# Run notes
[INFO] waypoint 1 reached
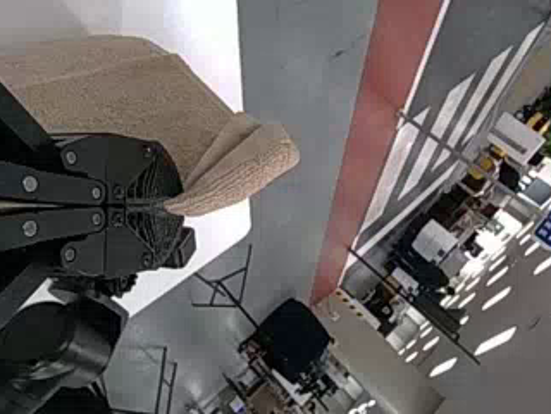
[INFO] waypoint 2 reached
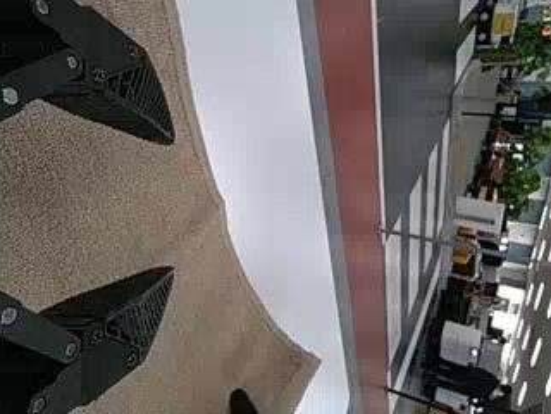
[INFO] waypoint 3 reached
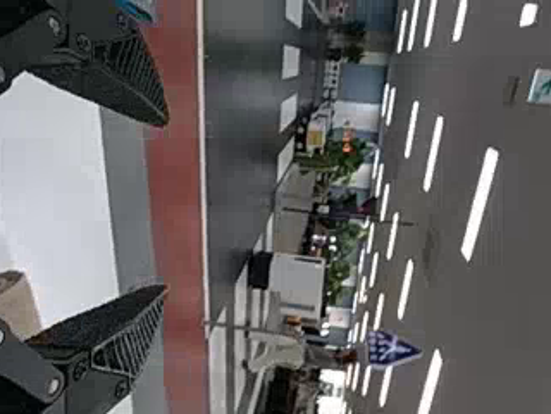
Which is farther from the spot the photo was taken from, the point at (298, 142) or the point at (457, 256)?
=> That's the point at (298, 142).
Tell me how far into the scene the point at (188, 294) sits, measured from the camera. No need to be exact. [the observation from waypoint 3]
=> Looks like 3.2 meters.
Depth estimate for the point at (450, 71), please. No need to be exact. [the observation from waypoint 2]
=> Its depth is about 5.4 meters.
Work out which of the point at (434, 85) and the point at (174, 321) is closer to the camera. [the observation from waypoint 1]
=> the point at (174, 321)
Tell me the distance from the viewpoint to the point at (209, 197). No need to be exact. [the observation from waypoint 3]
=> Around 3.5 meters.
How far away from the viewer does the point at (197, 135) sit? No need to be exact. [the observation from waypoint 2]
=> It's roughly 0.3 meters from the lens.
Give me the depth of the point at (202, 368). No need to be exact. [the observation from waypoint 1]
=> About 4.4 meters.
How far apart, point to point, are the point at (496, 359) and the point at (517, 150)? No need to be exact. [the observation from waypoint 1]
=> Estimated: 3.7 meters.
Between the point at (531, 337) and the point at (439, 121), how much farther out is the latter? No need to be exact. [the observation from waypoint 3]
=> Close to 3.3 meters.
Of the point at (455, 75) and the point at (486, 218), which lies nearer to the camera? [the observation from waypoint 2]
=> The point at (455, 75).
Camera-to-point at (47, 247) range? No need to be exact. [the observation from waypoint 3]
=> 0.4 meters, roughly.
